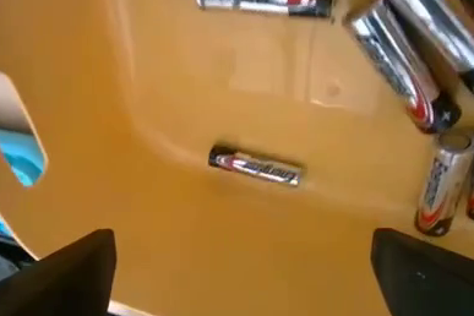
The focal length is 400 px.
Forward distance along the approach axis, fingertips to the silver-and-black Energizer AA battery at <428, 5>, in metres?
about 0.027 m
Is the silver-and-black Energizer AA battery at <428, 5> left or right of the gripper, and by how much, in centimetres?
5.2 cm to the right
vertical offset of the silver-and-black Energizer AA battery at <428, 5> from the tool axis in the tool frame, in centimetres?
6.4 cm up
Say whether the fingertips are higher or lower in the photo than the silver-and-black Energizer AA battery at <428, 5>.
lower
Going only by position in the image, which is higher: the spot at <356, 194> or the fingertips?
the spot at <356, 194>
